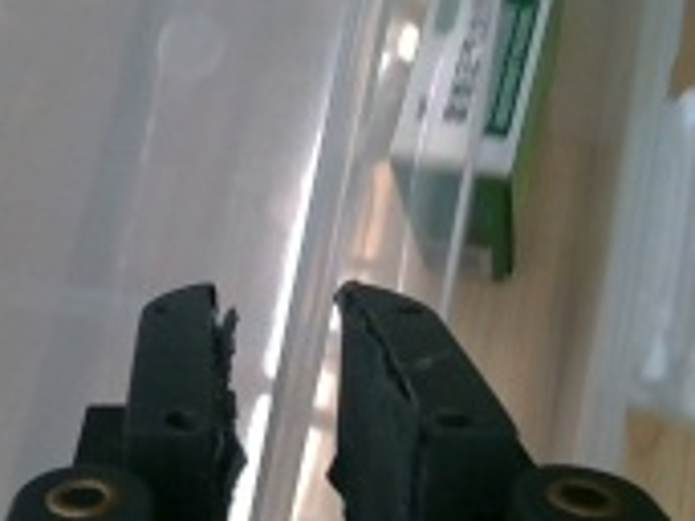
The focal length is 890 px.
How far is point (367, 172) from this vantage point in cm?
30.7

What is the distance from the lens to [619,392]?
7.50 inches

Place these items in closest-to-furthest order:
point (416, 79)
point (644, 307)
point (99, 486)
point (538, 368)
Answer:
point (99, 486), point (644, 307), point (416, 79), point (538, 368)

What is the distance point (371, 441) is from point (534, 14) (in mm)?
147

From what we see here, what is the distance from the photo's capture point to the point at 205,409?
0.273 ft

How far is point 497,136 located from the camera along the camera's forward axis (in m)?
0.21

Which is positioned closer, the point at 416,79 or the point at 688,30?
the point at 416,79

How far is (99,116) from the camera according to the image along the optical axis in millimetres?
331

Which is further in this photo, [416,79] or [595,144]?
[595,144]

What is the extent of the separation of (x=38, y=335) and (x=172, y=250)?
6.0 centimetres

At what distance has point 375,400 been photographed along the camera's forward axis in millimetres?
95

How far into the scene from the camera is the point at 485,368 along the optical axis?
0.946ft

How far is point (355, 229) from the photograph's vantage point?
303 millimetres

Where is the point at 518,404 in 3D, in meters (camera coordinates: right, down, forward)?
(0.051, 0.045, 0.284)

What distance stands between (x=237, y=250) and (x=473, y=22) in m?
0.12

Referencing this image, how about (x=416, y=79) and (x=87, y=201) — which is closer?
(x=416, y=79)

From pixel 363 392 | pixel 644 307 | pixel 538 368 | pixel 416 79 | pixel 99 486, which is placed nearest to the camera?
pixel 99 486

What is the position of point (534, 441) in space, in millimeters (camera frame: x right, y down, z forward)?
(55, 55, 280)

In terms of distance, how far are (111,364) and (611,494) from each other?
0.25 metres

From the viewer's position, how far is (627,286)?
0.638 ft

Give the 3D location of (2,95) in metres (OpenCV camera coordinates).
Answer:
(-0.138, -0.067, 0.340)

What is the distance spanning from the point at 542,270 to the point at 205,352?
21.4cm

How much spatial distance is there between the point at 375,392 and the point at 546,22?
0.474 ft
